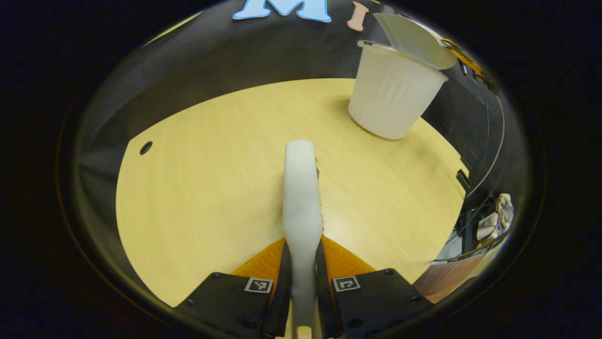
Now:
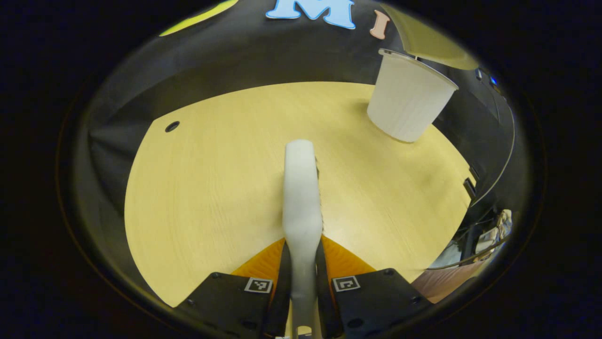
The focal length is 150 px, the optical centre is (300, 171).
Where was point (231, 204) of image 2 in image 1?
[213, 230]
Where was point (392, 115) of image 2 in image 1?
[376, 110]
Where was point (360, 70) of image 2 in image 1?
[339, 64]
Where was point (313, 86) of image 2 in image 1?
[288, 85]
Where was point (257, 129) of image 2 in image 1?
[230, 142]
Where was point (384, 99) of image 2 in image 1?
[367, 93]
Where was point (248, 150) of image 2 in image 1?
[223, 168]
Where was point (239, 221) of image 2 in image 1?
[224, 247]
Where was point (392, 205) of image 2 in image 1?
[385, 212]
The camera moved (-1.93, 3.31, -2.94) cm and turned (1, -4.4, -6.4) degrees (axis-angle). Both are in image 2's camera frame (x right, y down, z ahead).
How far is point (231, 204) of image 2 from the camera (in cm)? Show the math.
Match in image 1: (213, 230)
Lens distortion: too large to triangulate
Estimated depth ≈ 24.9 cm
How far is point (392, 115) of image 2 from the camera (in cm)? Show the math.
Match in image 1: (376, 110)
Lens distortion: too large to triangulate
Estimated depth ≈ 35.2 cm
